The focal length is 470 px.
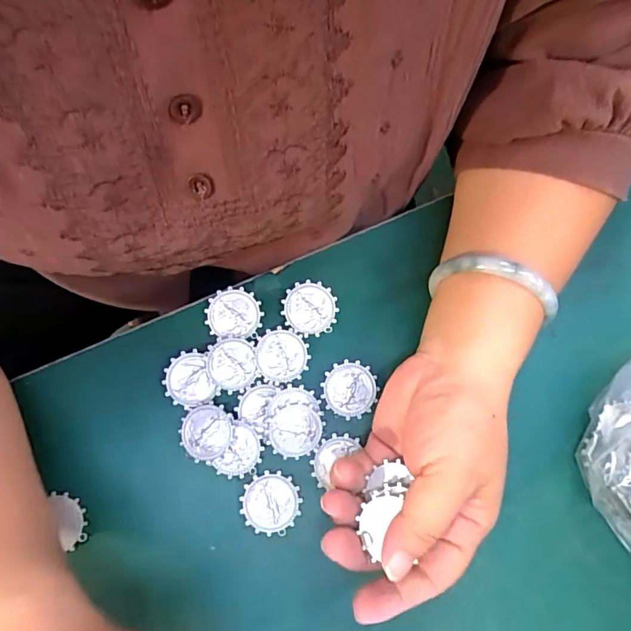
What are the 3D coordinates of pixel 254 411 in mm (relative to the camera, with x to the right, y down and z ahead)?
(-36, 57, 277)

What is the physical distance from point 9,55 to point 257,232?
0.131 metres

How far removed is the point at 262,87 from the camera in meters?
0.199

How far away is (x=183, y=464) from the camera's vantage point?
0.899 feet

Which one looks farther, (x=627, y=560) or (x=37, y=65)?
(x=627, y=560)

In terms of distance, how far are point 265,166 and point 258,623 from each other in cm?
24.4

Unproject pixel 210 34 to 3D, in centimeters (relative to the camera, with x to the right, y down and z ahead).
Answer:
(-4.2, -11.3, 18.8)

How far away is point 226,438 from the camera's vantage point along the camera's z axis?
272mm

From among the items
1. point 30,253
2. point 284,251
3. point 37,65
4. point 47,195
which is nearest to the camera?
point 37,65

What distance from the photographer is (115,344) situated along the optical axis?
0.290 metres

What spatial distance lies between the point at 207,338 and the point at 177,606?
14.9 cm

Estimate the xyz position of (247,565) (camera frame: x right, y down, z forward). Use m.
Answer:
(-0.039, 0.142, 0.265)

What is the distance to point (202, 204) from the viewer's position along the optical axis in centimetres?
23.3

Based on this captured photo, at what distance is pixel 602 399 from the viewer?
0.906 feet

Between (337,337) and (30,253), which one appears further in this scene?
(337,337)

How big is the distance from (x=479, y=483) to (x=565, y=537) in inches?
4.65

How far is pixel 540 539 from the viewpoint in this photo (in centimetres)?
27.7

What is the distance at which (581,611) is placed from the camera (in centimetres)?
26.6

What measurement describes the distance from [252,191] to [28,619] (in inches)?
8.08

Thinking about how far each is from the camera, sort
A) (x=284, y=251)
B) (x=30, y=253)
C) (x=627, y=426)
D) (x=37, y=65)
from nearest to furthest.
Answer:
(x=37, y=65) < (x=30, y=253) < (x=627, y=426) < (x=284, y=251)

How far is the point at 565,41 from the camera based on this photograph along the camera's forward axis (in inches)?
8.92

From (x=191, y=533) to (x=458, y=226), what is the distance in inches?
9.35

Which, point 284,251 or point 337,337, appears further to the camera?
point 284,251
